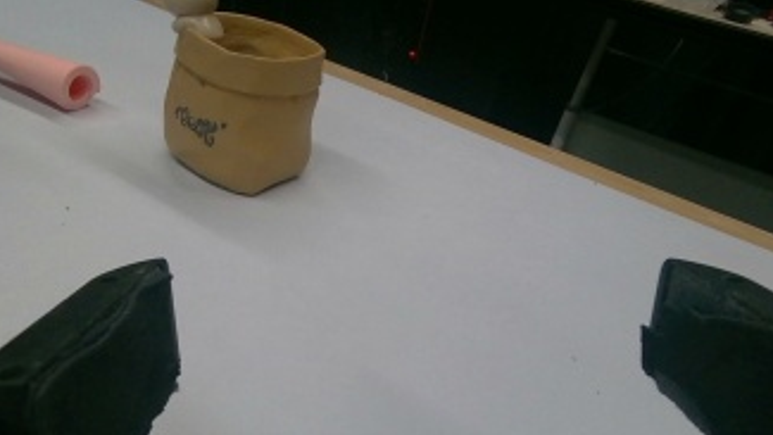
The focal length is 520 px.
- Tell me how wide the pouch at (243, 103) is. (in cm)
= 7.7
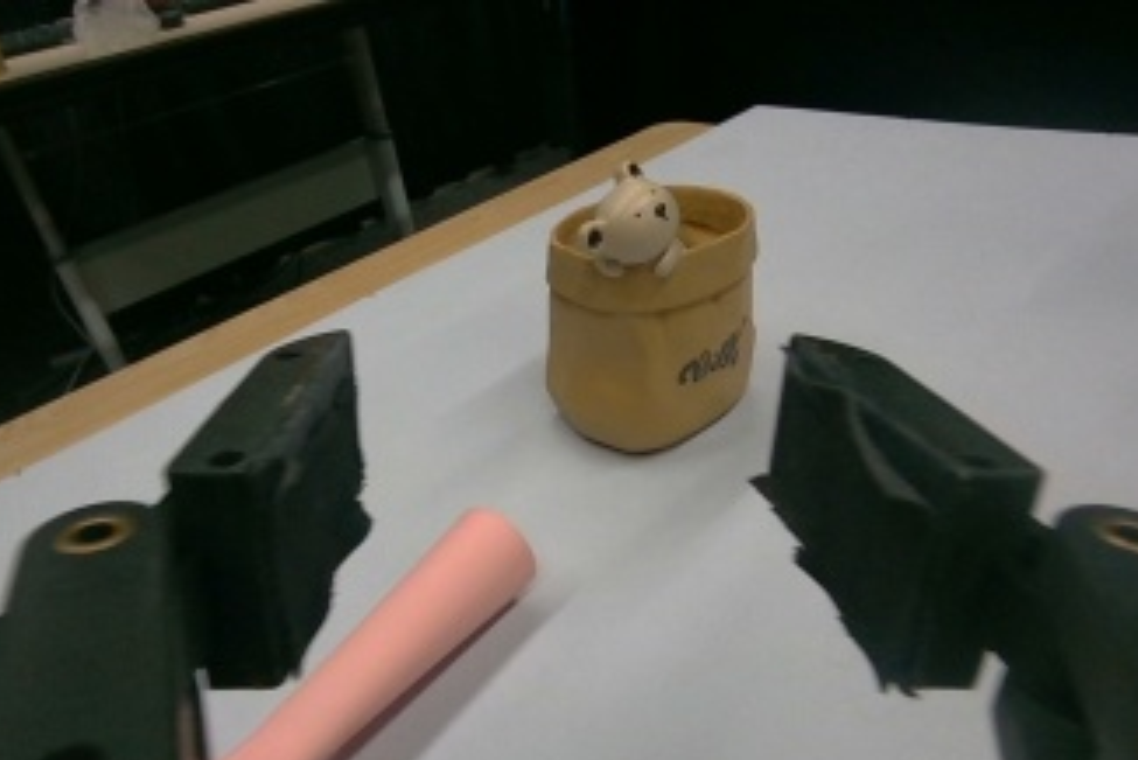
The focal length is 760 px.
- Tell me how wide the tan pouch at (653, 323) is. (in cm)
= 7.4
